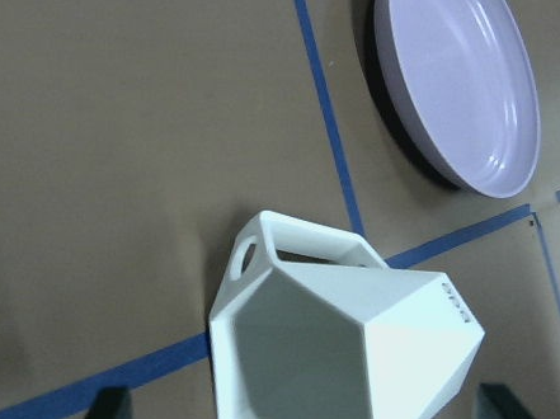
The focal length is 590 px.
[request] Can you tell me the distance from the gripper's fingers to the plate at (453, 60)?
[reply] 343 mm
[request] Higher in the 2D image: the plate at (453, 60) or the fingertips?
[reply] the plate at (453, 60)
